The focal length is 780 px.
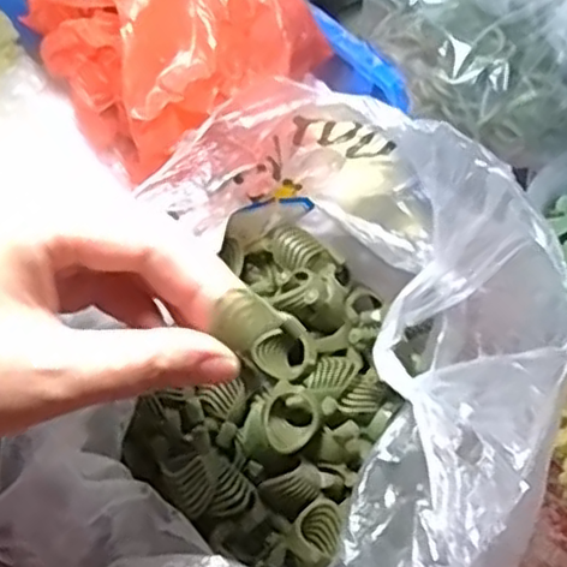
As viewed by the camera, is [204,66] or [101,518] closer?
[101,518]

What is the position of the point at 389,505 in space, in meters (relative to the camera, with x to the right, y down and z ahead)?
(0.040, 0.084, 0.305)

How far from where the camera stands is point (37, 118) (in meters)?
0.413

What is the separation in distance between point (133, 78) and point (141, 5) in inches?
1.28

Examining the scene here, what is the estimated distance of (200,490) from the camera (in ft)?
1.021

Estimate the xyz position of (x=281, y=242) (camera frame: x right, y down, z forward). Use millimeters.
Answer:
(-1, -20, 366)

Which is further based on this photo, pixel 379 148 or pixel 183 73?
pixel 183 73

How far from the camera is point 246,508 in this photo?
1.038 feet

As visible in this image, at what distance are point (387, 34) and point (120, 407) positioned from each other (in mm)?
232

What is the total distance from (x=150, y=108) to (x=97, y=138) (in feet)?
0.202

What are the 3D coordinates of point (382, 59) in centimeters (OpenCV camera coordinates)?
(5.0, -11.5, 40.5)

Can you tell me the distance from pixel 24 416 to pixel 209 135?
0.150m

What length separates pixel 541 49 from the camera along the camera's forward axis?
37.1 cm

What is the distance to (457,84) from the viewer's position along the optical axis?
370 millimetres

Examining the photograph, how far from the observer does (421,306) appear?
318 millimetres

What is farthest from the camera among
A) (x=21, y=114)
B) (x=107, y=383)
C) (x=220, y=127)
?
(x=21, y=114)

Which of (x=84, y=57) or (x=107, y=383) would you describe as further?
(x=84, y=57)

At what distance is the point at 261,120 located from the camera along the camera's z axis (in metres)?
0.313

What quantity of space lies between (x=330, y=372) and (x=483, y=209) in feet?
0.329

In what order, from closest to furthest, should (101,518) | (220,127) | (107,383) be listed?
(107,383)
(101,518)
(220,127)

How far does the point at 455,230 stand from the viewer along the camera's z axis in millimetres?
299

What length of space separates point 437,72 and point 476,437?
182 mm

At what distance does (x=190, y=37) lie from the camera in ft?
1.183
